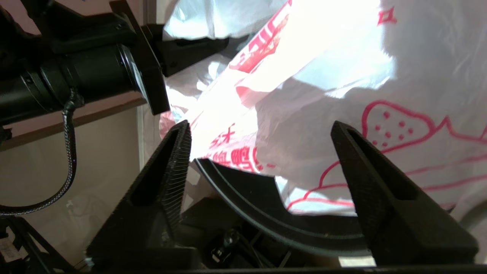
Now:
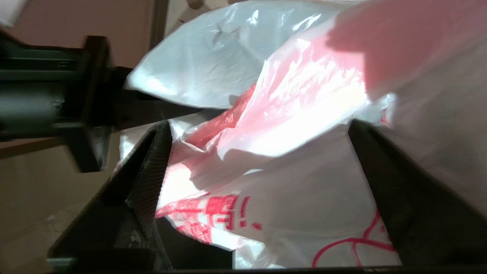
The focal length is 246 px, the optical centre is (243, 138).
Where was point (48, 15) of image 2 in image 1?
out of view
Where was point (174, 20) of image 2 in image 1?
out of view
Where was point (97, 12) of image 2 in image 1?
out of view
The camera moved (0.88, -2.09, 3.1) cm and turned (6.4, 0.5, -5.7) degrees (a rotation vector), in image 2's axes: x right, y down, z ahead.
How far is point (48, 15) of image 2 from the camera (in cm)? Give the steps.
In image 1: out of view, so can't triangulate
Depth by eye ≈ 40.5 cm
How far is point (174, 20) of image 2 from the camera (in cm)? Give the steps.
In image 1: out of view, so can't triangulate
Depth by eye ≈ 49.9 cm
